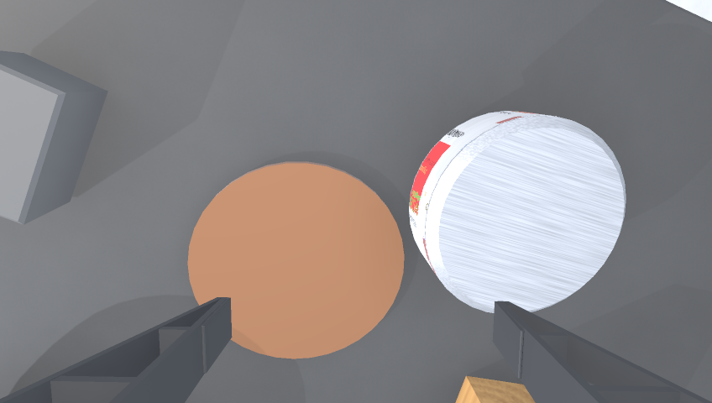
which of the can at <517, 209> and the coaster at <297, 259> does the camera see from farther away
The farther one is the coaster.
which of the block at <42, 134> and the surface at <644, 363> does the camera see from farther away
The farther one is the surface at <644, 363>.
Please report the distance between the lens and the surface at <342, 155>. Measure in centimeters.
Around 17.6 centimeters.
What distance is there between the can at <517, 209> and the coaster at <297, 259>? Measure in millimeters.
My estimate is 97 millimeters.
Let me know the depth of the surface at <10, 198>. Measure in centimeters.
13.5 centimeters from the camera.
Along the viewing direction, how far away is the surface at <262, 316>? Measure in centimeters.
19.0 centimeters or so.
